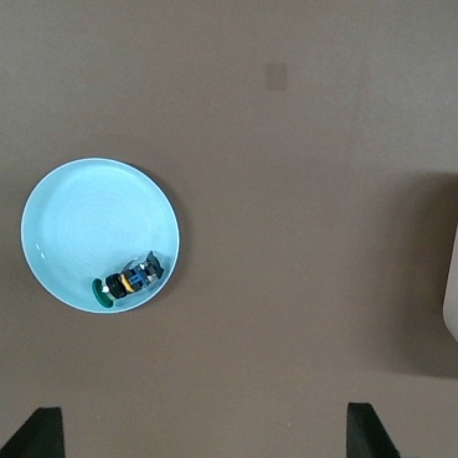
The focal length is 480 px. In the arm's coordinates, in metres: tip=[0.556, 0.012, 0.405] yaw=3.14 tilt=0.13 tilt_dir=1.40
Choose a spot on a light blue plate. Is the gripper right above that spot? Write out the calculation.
Light blue plate: at (94, 215)
Going straight down, the gripper lands at: (237, 209)
Offset right in the image ≈ -0.168 m
Offset up in the image ≈ -0.002 m
Image right, in the arm's axes = (cos(yaw), sin(yaw)) = (cos(3.14), sin(3.14)) = (-1.000, 0.002)
Image up, in the arm's axes = (-sin(yaw), cos(yaw)) = (-0.002, -1.000)
Move = offset right × image right + offset up × image up = -0.168 × (-1.000, 0.002) + (-0.002) × (-0.002, -1.000) = (0.168, 0.002) m
Target = tip + move = (0.556, 0.012) + (0.168, 0.002) = (0.724, 0.014) m
Length of the move = √(0.168² + 0.002²) = 0.168 m
Lined up (within 0.02 m)? 0.168 ≥ 0.02, so no
